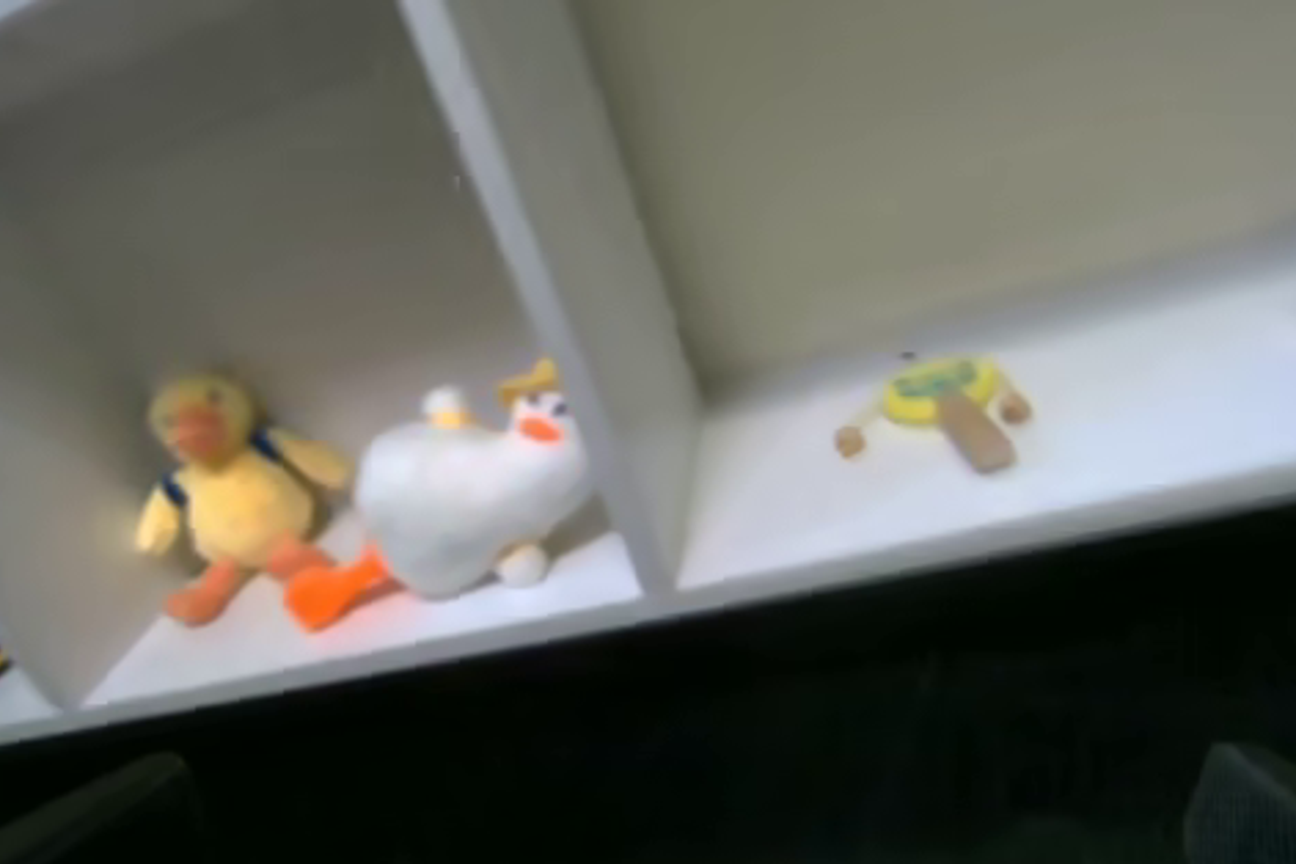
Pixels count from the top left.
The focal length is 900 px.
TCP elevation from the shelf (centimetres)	12.7
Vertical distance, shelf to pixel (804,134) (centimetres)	11.3
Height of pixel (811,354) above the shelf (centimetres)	0.0
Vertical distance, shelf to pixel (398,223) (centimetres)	14.1
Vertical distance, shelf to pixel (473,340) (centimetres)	7.2
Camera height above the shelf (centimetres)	19.8
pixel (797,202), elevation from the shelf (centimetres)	8.2
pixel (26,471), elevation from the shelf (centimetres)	10.4
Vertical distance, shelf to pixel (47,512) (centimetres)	8.2
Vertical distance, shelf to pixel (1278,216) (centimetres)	0.0
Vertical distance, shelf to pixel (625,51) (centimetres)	17.6
